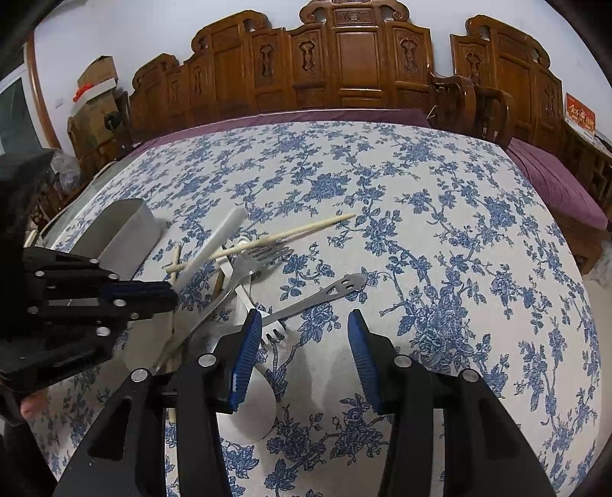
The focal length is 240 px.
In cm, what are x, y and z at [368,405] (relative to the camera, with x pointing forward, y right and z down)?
(12.5, 4.1, 9.4)

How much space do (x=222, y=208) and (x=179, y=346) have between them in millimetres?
184

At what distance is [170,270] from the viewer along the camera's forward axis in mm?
227

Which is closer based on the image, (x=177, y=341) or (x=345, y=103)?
(x=177, y=341)

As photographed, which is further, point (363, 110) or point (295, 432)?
point (363, 110)

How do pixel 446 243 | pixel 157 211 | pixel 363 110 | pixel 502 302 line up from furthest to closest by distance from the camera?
pixel 363 110
pixel 157 211
pixel 446 243
pixel 502 302

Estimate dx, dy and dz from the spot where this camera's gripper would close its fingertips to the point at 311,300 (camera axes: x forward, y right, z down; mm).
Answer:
(53, 4, -4)

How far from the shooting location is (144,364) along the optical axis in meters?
0.157

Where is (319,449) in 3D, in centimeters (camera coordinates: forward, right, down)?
(10.9, 0.9, 11.8)

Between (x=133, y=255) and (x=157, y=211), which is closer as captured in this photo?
(x=133, y=255)

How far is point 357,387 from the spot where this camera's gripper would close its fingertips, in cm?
5.8

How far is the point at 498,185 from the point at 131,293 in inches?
17.76

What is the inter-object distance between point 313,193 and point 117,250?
0.246 meters

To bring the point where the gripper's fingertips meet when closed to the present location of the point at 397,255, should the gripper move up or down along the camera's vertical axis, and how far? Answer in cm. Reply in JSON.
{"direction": "up", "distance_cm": 3.8}

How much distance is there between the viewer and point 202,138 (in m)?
0.556

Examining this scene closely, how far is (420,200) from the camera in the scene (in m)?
0.248

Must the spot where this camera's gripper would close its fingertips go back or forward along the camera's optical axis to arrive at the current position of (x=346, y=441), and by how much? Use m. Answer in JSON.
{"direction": "back", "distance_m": 0.018}

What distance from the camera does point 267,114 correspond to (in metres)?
1.002

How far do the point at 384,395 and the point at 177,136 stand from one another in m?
1.530

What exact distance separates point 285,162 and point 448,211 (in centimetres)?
24.9

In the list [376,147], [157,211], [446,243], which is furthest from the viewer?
[376,147]

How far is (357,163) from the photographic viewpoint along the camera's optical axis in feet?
1.046

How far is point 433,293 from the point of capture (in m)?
0.170

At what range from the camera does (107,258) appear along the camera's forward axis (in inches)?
7.56

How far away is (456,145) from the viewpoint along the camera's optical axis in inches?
13.83

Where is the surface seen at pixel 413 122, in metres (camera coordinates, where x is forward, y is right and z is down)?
(0.726, 0.418, -0.519)

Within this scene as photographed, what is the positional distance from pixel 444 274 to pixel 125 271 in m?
0.335
